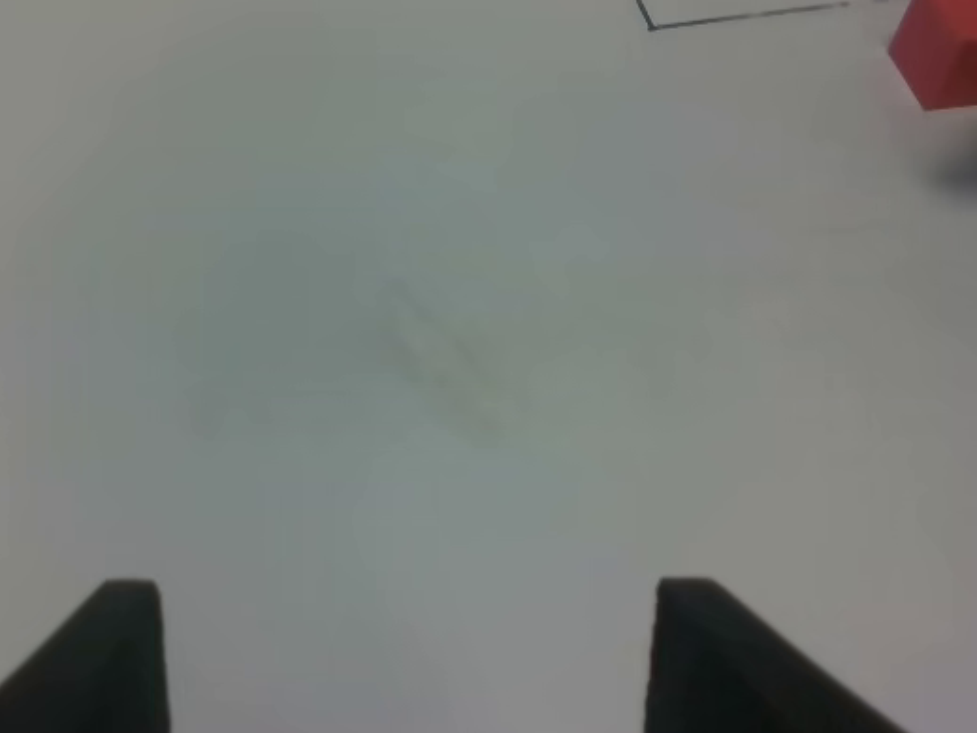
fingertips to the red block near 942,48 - 443 millimeters
